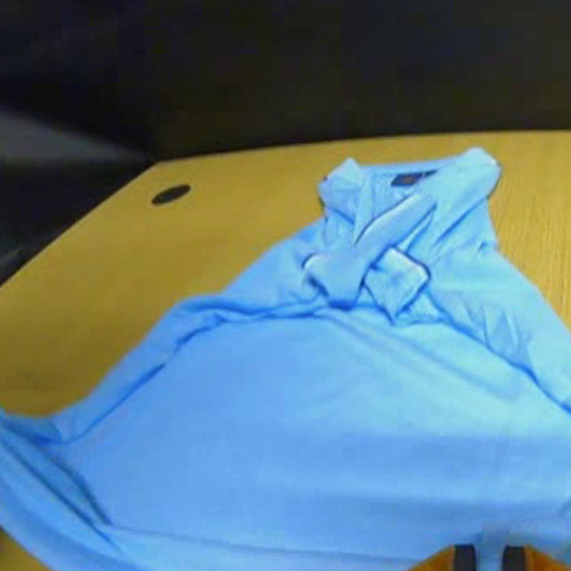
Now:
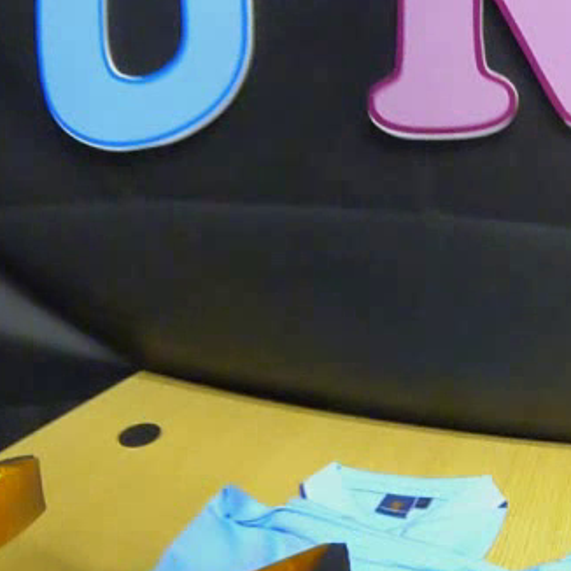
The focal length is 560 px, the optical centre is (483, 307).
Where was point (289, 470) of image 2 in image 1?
[301, 192]
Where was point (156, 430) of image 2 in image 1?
[183, 187]
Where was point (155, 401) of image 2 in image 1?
[177, 180]
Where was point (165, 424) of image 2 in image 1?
[189, 184]
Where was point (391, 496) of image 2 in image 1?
[402, 175]
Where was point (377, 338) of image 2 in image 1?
[372, 67]
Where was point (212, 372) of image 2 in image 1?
[227, 139]
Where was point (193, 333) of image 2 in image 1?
[208, 106]
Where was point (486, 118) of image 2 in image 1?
out of view
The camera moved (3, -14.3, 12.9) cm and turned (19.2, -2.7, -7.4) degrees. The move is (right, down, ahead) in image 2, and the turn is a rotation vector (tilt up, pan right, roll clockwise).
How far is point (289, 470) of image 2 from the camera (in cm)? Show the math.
In image 1: (301, 192)
Lens distortion: too large to triangulate
Depth by eye ≈ 47.9 cm
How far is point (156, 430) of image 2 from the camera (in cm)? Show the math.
In image 1: (183, 187)
Lens distortion: too large to triangulate
Depth by eye ≈ 52.9 cm
